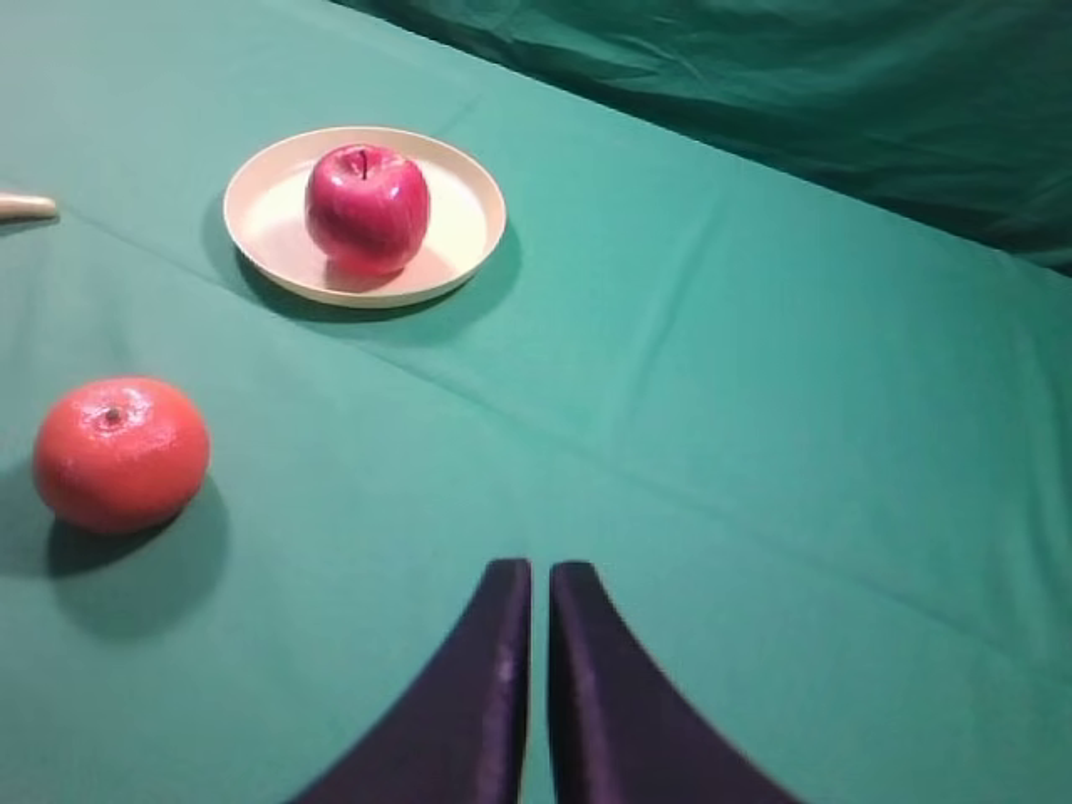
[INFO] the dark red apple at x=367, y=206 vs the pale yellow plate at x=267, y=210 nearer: dark red apple
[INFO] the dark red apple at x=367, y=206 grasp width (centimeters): 7
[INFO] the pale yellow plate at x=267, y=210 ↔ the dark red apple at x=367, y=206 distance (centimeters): 12
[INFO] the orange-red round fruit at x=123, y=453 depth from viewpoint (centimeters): 37
